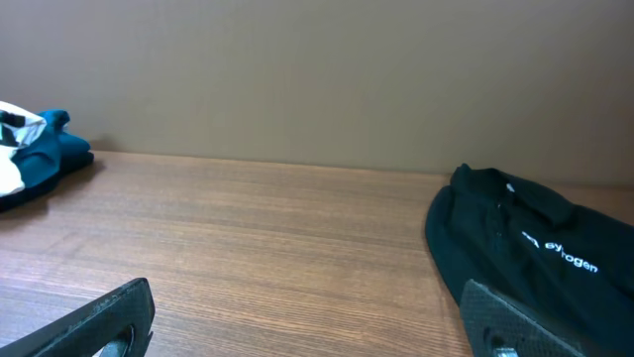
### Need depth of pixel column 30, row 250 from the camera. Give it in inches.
16.0 in

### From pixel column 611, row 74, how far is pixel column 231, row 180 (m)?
0.635 m

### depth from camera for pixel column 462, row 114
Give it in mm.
553 mm

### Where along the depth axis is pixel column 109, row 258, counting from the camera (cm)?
39.3 cm

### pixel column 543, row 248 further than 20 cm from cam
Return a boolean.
true

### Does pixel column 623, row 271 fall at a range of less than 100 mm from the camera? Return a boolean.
false

